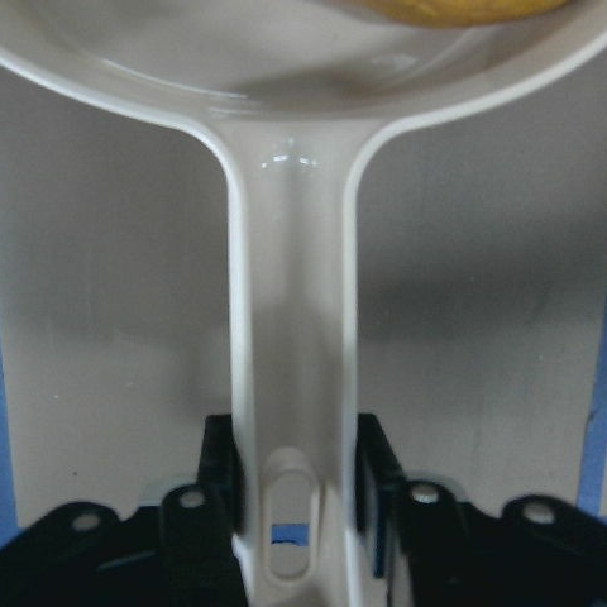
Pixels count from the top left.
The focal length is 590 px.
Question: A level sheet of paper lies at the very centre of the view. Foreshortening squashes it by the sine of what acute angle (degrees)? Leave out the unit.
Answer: 79

